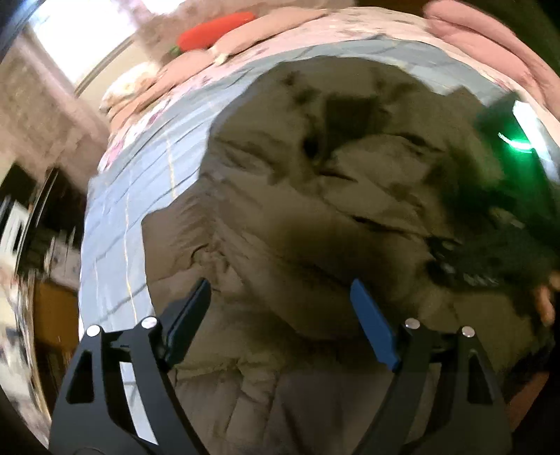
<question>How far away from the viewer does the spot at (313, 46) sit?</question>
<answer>51.6cm.</answer>
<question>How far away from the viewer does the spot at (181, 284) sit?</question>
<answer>20.6cm.</answer>
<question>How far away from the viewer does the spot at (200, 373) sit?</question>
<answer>17.7cm.</answer>
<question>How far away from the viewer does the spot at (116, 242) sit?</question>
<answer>37.3cm.</answer>
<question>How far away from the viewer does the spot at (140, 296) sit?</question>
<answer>28.4cm.</answer>
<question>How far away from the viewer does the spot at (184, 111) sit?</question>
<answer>53.1cm.</answer>
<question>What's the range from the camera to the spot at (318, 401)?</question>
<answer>13.6cm.</answer>
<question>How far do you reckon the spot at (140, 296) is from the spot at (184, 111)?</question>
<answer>51.8cm.</answer>
